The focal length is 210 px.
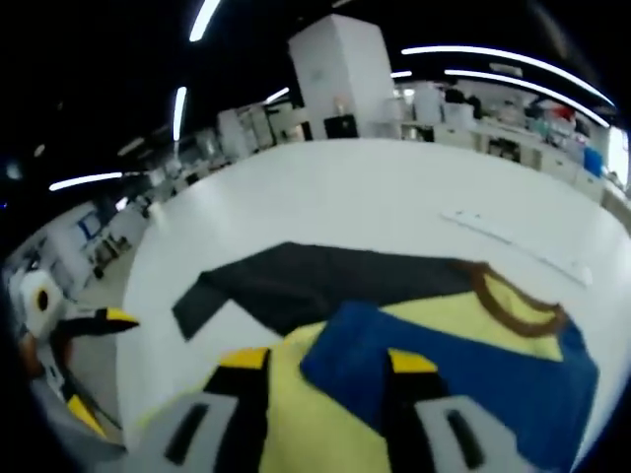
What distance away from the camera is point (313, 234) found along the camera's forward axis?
321 mm

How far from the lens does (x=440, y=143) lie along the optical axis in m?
1.64

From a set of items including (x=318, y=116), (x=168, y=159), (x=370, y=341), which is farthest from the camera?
(x=168, y=159)

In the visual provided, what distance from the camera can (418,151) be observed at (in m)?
0.63

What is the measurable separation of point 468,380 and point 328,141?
4.230ft

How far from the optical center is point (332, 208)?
0.38 meters

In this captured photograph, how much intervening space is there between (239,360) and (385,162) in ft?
2.05

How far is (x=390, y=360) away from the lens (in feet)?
0.30

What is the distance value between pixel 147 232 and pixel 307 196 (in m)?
0.75

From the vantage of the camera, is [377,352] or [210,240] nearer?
[377,352]

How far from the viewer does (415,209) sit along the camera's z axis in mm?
318

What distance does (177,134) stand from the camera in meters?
3.48

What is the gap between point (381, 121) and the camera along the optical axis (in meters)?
2.16

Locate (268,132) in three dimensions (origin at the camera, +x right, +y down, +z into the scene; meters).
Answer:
(-1.545, -3.512, 4.998)

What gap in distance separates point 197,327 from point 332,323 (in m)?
0.17

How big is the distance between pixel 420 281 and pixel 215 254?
33.2 cm

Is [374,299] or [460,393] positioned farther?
[374,299]

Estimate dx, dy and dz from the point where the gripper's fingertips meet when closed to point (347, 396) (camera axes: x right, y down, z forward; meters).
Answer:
(0.007, 0.050, 0.000)

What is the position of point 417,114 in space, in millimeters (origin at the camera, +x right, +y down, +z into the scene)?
(1007, -1504, 1660)

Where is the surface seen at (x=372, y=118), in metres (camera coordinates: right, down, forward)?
(0.631, -1.759, 2.180)

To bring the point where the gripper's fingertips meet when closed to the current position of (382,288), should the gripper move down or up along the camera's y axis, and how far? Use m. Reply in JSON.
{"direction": "up", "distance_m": 0.022}

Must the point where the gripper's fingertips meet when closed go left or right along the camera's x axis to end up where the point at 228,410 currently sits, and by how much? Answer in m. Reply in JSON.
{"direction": "left", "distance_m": 0.045}

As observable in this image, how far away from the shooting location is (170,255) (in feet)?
1.31

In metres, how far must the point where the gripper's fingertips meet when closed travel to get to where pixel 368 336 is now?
0.05

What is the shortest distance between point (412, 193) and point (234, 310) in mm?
368

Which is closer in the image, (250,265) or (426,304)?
(426,304)

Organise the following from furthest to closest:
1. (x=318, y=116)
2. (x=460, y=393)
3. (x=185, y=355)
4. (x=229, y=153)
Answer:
(x=229, y=153) > (x=318, y=116) > (x=185, y=355) > (x=460, y=393)
